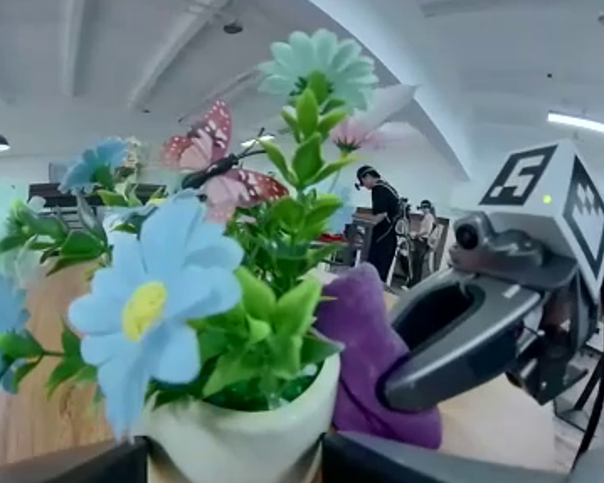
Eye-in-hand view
Is the spot at (86,313) farther from the camera than the spot at (286,280)?
No
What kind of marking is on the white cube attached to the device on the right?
Black-and-white square marker patterns
So is the spot seen at (372,357) further from the camera than 30 cm, would you say?
No
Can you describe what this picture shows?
A white pot of artificial flowers with a butterfly decoration sits close to the camera, with a second gripper beside a soft purple object on the right and people standing in the background of a large room.
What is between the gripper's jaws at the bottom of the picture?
A white flower pot
Can you tell if the spot at (147,165) is closer to the camera than the spot at (12,446)?
No
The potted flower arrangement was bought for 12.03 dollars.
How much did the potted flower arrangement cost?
12.03 dollars
How far back from the lens is the small white pot seen at (238,450) (cm)? No need to be exact.
6
